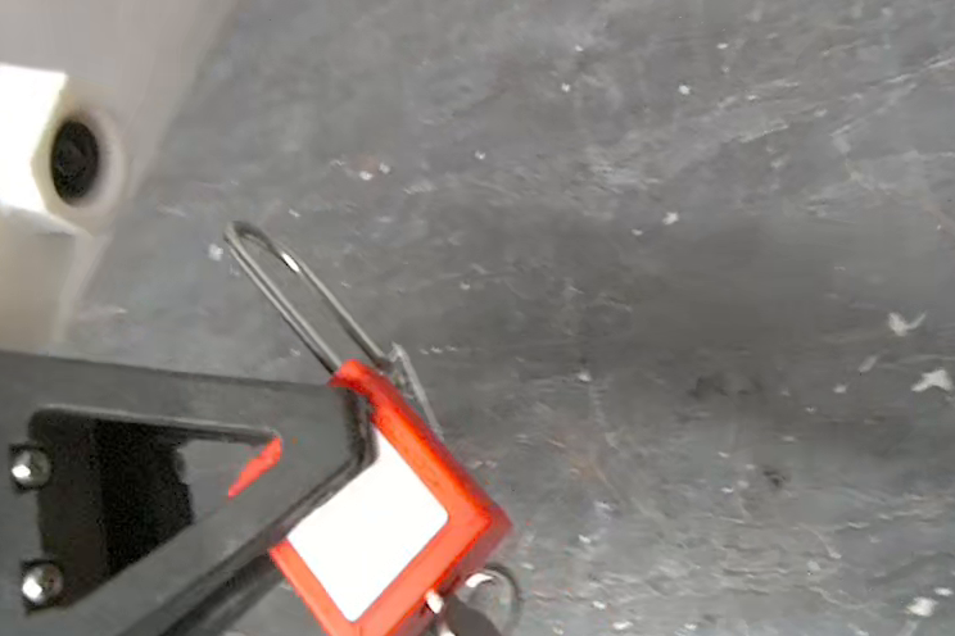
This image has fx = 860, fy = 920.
> Planning a pinch grasp on the white label: how wide is it in millimeters? Number only.
27
> Distance of the white label from the lens in millimeters? Number only.
170
